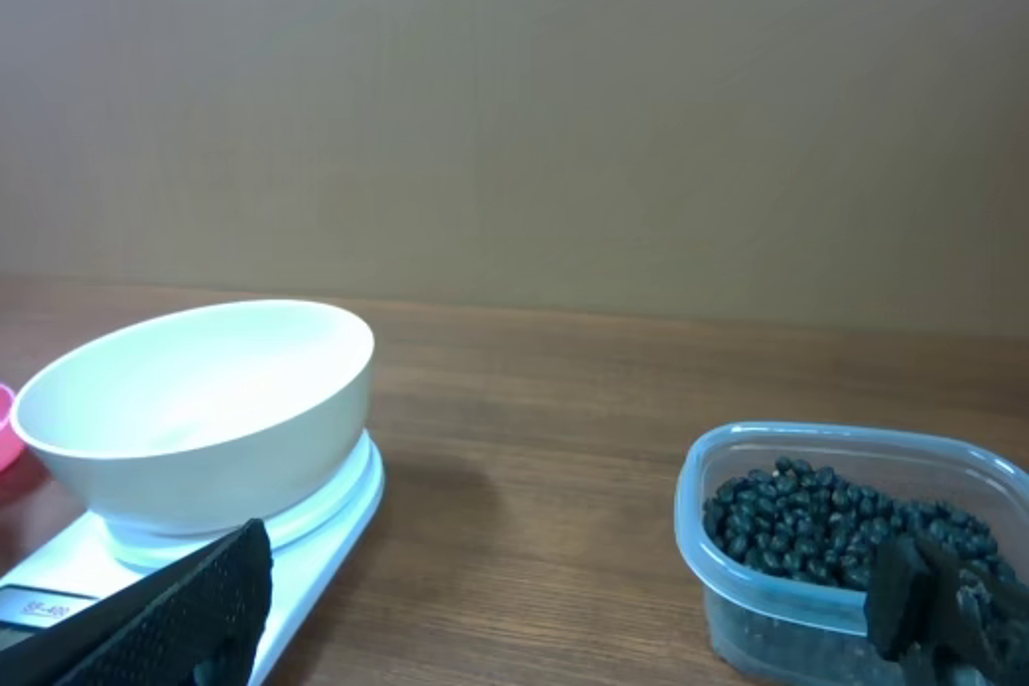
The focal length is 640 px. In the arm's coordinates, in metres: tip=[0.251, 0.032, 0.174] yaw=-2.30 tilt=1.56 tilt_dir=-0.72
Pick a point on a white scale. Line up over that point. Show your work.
White scale: at (99, 556)
Spot straight below the gripper: below the image
Error right in the image ≈ -0.244 m
Error up in the image ≈ 0.165 m
Image right, in the arm's axes = (cos(yaw), sin(yaw)) = (cos(-2.30), sin(-2.30)) = (-0.666, -0.746)
Image up, in the arm's axes = (-sin(yaw), cos(yaw)) = (0.746, -0.666)
Move = error right · image right + error up · image up = -0.244 · (-0.666, -0.746) + 0.165 · (0.746, -0.666) = (0.286, 0.072) m
New position = tip + move = (0.251, 0.032) + (0.286, 0.072) = (0.537, 0.104) m
Length of the move = √(0.286² + 0.072²) = 0.295 m
Lined up to begin with (within 0.02 m)? 0.295 ≥ 0.02, so no
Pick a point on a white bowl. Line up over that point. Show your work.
White bowl: at (190, 420)
Spot straight below the gripper: below the image
Error right in the image ≈ -0.242 m
Error up in the image ≈ 0.253 m
Image right, in the arm's axes = (cos(yaw), sin(yaw)) = (cos(-2.30), sin(-2.30)) = (-0.666, -0.746)
Image up, in the arm's axes = (-sin(yaw), cos(yaw)) = (0.746, -0.666)
Move = error right · image right + error up · image up = -0.242 · (-0.666, -0.746) + 0.253 · (0.746, -0.666) = (0.350, 0.012) m
New position = tip + move = (0.251, 0.032) + (0.350, 0.012) = (0.601, 0.044) m
Length of the move = √(0.350² + 0.012²) = 0.350 m
Lined up to begin with (within 0.02 m)? 0.350 ≥ 0.02, so no
